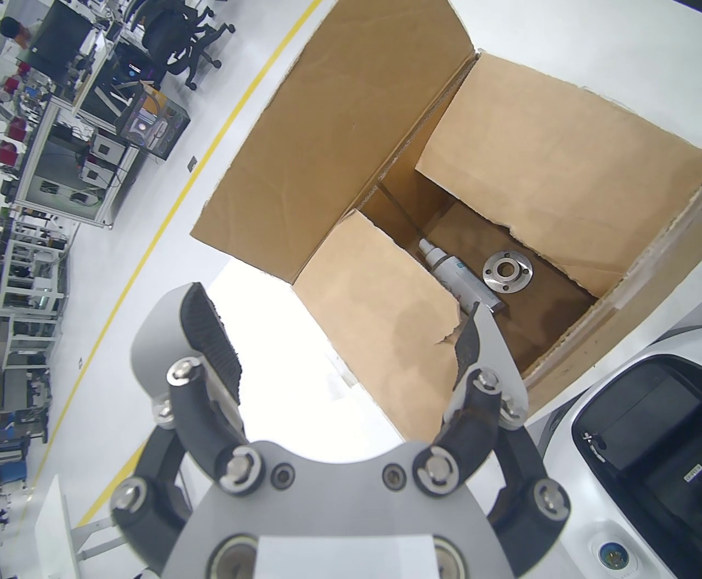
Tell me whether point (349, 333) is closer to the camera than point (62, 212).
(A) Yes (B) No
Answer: (A) Yes
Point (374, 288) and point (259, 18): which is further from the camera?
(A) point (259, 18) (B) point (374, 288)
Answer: (A) point (259, 18)
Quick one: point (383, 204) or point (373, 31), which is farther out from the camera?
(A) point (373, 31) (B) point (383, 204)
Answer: (B) point (383, 204)
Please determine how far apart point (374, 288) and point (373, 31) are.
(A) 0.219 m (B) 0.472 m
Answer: (A) 0.219 m
